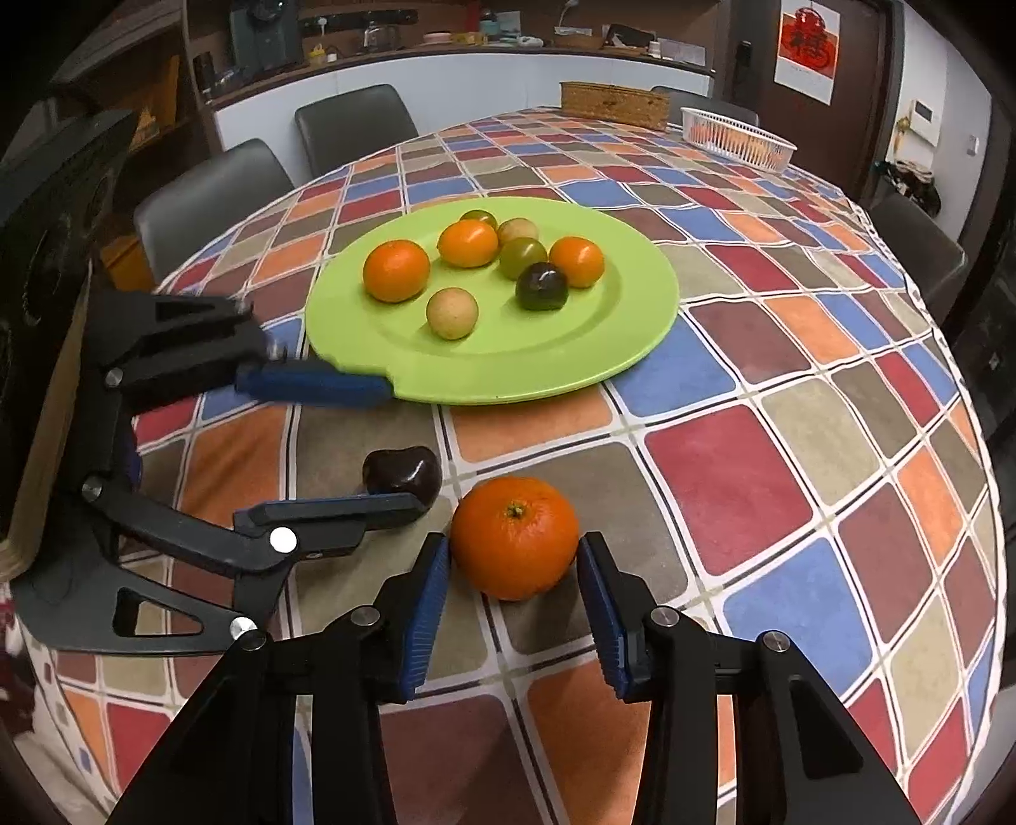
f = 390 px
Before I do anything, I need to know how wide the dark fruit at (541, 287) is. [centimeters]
2.7

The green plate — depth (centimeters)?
17.8

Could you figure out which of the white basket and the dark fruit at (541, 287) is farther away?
white basket

